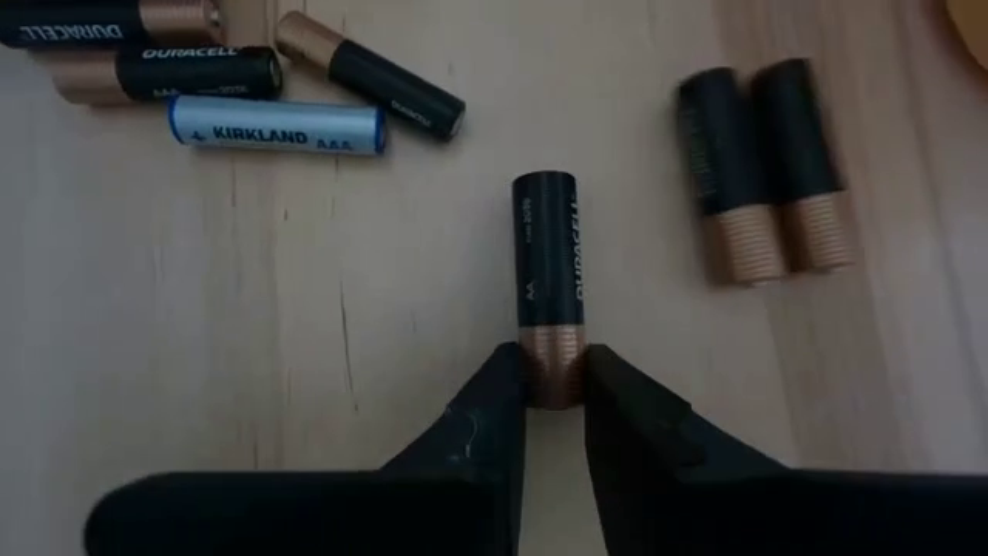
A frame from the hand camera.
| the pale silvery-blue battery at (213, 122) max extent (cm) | 4.1 |
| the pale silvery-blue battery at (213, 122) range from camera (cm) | 9.5 |
